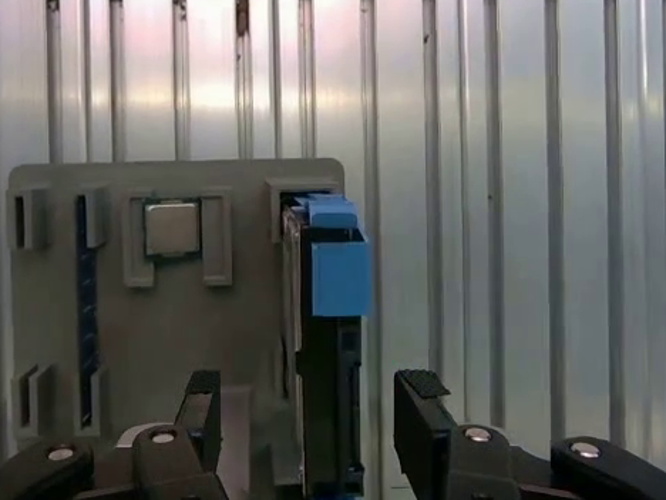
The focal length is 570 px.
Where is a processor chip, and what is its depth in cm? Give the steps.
Pixel: (171, 228)
Edges: (171, 201), (173, 256)
Size in the image = √((173 - 171)² + (256 - 201)²) = 55 px
Actual size ≈ 3.3 cm
Distance from the camera = focal length · actual size / size in the image = 570 · 3.3 / 55 = 34.2 cm
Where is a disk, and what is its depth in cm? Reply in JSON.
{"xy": [330, 382], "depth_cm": 20.4}
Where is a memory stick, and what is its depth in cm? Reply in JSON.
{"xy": [81, 311], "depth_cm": 32.9}
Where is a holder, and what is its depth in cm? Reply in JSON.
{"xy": [165, 353], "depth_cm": 35.0}
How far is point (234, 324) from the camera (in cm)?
35.0
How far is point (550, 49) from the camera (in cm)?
36.9
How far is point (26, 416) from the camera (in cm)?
33.1
